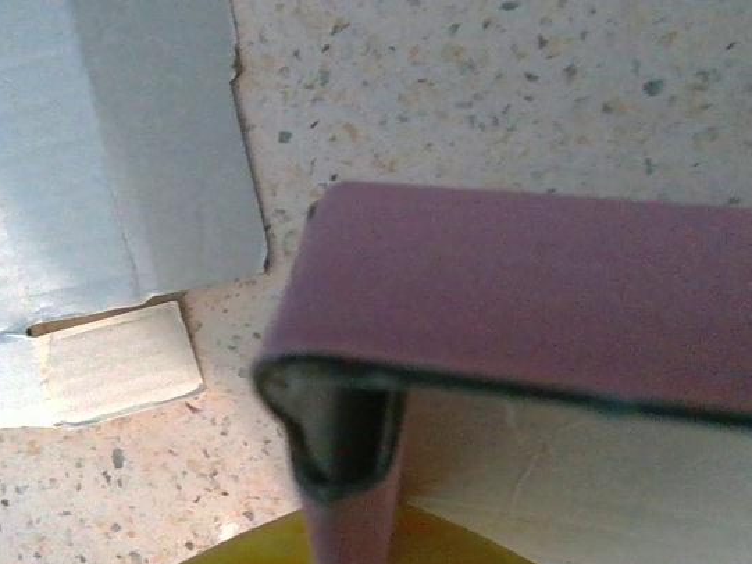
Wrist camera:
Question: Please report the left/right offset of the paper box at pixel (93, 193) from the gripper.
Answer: left: 5.7 cm

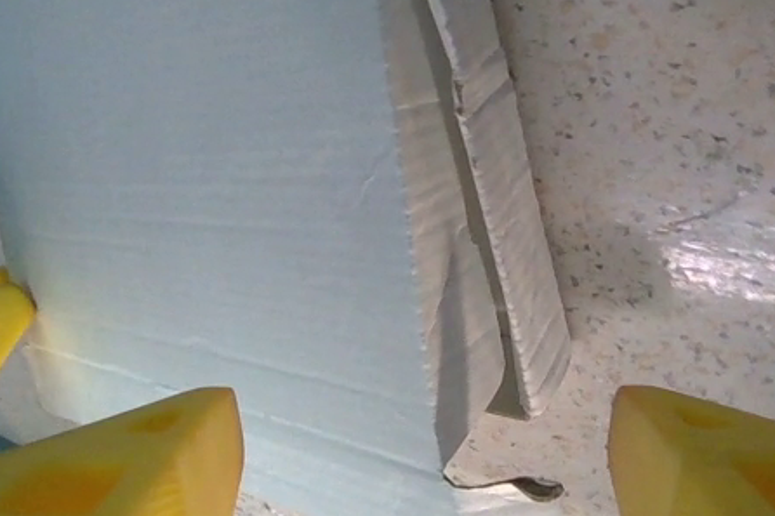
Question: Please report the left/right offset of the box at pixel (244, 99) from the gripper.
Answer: left: 4.1 cm

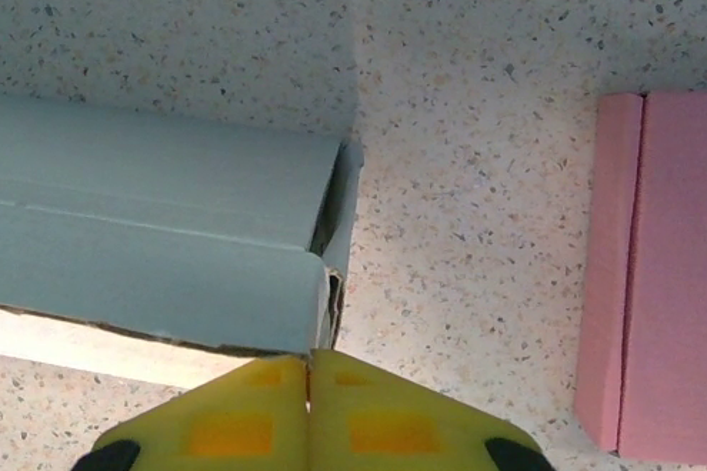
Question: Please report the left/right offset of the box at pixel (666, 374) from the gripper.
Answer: right: 12.5 cm

